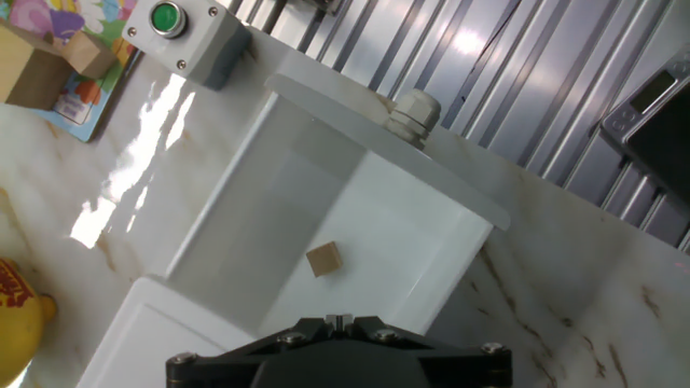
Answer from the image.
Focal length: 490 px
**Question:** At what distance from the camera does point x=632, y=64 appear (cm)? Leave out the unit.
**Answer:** 44.6

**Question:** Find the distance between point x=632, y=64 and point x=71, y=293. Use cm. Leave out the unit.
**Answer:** 59.2

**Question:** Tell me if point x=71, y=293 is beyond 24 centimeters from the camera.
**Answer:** Yes

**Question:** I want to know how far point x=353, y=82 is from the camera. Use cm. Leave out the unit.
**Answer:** 47.1

